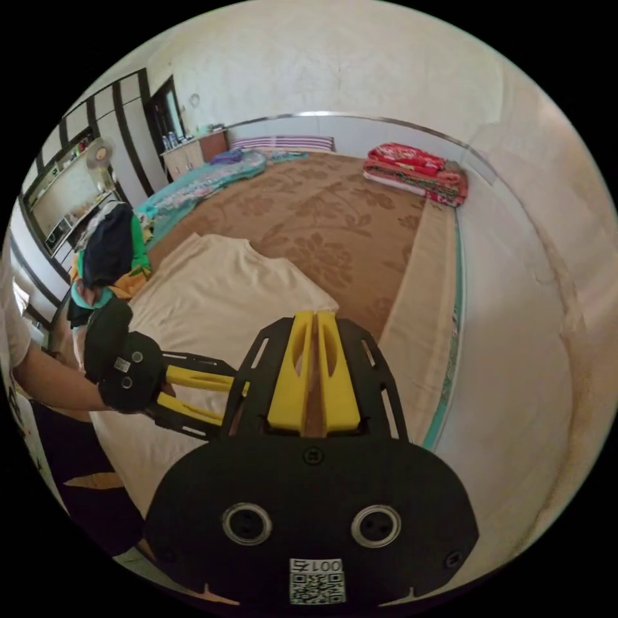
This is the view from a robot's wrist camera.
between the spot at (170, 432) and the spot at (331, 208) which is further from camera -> the spot at (331, 208)
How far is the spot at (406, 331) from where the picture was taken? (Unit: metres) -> approximately 0.378m
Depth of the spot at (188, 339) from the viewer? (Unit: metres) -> approximately 0.401m
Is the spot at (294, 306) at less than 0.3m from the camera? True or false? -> false
